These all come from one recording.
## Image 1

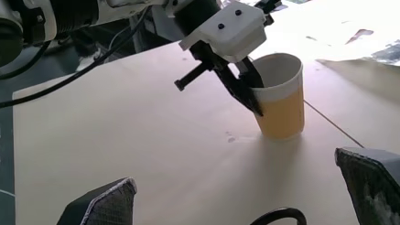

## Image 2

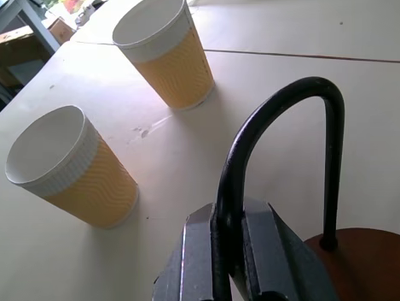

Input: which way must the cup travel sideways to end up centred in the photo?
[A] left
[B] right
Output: [B] right
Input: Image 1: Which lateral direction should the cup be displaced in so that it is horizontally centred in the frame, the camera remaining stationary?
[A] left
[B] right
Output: [A] left
